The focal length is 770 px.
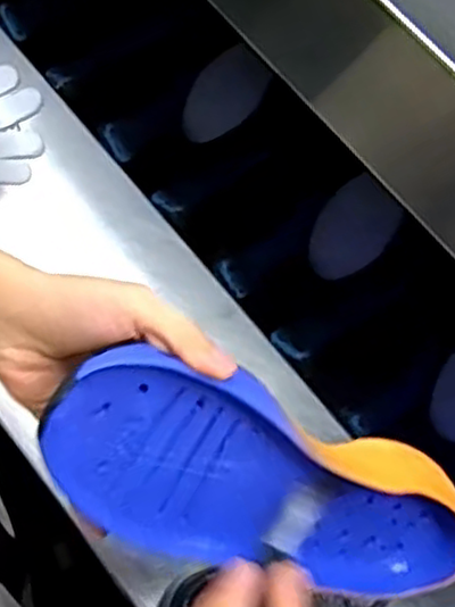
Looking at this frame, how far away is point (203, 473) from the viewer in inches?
14.58

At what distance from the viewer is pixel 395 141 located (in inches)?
30.75

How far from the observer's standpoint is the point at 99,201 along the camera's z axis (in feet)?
2.41

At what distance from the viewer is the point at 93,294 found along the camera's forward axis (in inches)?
13.05

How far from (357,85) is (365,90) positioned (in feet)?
0.03

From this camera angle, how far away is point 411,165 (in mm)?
768

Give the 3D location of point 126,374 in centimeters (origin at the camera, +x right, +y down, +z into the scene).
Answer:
(-4.4, 2.9, 32.7)

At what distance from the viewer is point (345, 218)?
0.80 metres

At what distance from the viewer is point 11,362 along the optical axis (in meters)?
0.34

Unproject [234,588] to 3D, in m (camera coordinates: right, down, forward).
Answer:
(0.001, 0.113, 0.322)

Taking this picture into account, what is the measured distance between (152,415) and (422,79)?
1.778 ft

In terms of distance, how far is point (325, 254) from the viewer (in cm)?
80.3

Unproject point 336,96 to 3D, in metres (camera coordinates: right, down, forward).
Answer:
(0.112, -0.223, 0.820)

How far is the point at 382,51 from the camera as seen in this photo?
2.575 feet

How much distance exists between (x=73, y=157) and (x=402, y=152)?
32.6 centimetres
